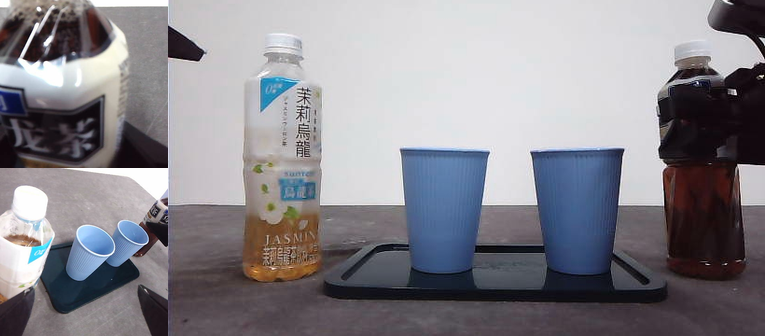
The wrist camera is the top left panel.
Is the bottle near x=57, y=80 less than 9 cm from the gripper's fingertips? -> yes
